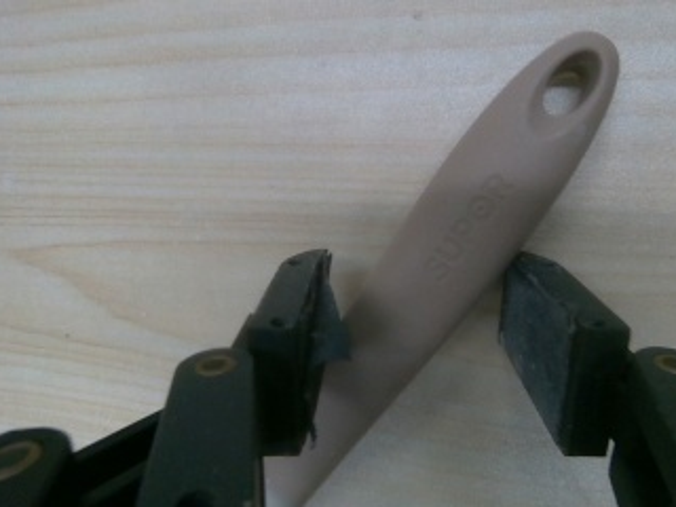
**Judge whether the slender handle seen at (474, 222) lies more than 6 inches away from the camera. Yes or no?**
No.

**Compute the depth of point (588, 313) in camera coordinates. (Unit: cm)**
Close to 7 centimeters.

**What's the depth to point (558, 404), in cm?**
Somewhere near 7 centimeters.

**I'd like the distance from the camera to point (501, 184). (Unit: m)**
0.08 meters from the camera.

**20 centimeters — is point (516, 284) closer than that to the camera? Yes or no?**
Yes.

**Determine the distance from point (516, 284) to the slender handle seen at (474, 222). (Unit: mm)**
approx 15 millimeters

